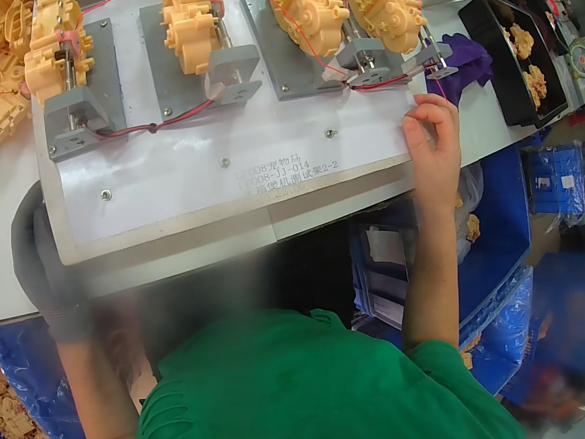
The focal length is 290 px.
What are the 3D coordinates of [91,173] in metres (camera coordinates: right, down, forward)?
(-0.153, -0.034, 0.182)

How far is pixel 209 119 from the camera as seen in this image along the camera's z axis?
0.708 feet

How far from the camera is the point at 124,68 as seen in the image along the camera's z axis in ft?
0.62

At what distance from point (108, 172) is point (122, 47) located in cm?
11.4

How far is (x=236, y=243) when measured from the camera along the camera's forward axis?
0.998ft

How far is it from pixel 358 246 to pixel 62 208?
24.37 inches

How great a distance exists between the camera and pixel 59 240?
17.3 centimetres

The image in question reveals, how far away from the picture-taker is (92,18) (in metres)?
0.17

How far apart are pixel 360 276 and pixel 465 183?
0.44 meters

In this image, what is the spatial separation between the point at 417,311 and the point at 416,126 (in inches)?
9.14

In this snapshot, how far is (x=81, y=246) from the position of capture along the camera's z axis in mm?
180

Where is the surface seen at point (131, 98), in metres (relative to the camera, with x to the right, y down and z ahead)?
(-0.126, -0.097, 0.192)

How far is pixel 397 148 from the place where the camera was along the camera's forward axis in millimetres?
281

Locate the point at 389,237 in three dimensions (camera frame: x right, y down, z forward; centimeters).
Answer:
(19.7, 3.8, 56.4)

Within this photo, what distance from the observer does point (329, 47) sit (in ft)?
0.62

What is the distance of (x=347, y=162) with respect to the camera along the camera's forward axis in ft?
0.85
